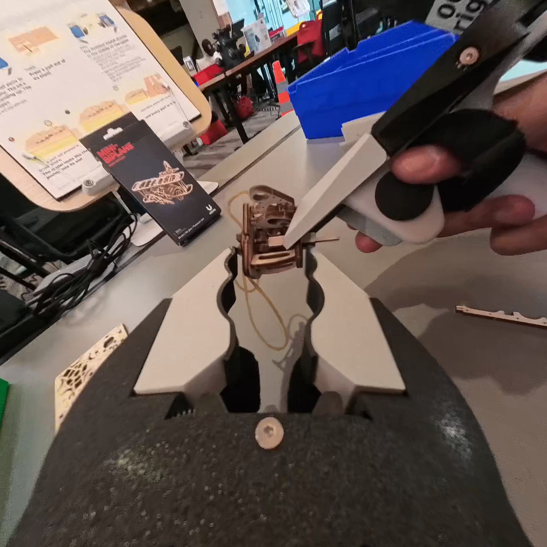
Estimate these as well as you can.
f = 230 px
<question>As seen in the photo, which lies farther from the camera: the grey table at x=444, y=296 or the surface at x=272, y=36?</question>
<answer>The surface at x=272, y=36 is more distant.</answer>
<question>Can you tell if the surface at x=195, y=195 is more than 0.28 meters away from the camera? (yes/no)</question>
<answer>Yes</answer>
